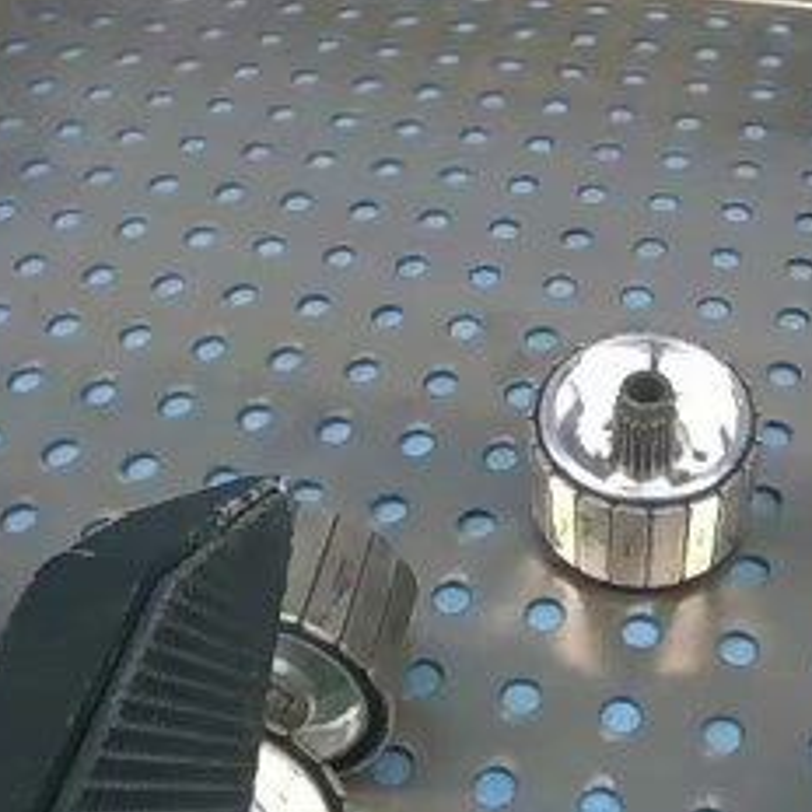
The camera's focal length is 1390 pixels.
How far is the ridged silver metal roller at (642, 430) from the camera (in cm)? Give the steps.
True size ≈ 4.2 cm
Edge pixels: (642, 334), (642, 586)
Apparent size = 586 - 334 = 252 px
Depth = focal length × true size / apparent size = 1390 × 4.2 / 252 = 23.2 cm
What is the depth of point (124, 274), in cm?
29.0
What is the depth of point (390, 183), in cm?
31.4
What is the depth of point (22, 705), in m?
0.070
